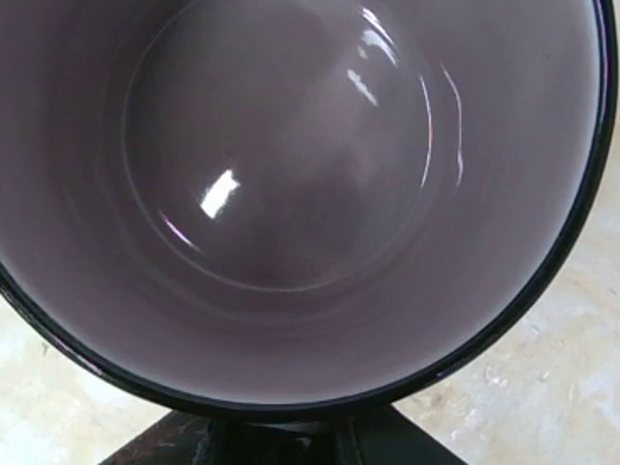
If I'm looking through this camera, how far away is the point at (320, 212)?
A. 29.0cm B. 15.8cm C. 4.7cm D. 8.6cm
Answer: B
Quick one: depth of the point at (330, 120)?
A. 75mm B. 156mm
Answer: B
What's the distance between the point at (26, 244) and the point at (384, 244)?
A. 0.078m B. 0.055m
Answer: A
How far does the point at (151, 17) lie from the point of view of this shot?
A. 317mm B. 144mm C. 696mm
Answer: B
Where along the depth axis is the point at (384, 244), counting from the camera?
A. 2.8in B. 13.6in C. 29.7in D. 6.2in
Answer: D
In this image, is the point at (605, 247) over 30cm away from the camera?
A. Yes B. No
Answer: B
